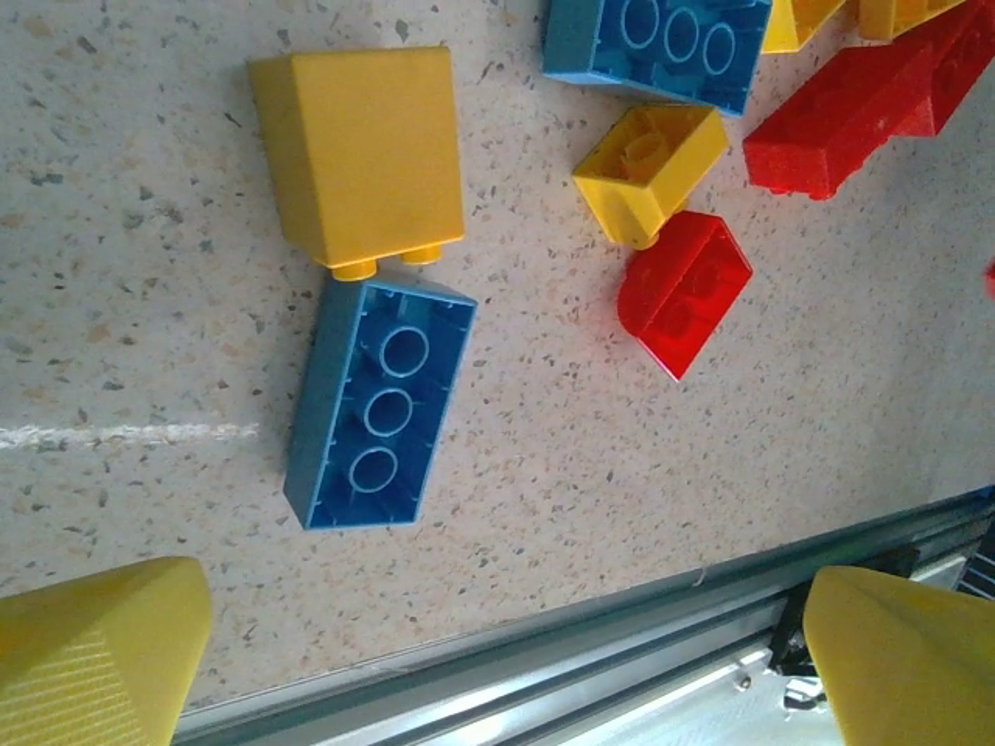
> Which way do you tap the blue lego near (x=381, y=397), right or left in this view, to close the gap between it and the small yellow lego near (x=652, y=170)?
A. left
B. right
B.
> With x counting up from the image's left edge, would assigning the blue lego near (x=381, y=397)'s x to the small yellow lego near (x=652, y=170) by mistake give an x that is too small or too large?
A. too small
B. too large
A.
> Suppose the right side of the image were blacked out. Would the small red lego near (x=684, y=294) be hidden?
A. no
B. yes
B.
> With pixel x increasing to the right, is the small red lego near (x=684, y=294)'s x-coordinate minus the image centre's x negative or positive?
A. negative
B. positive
B.
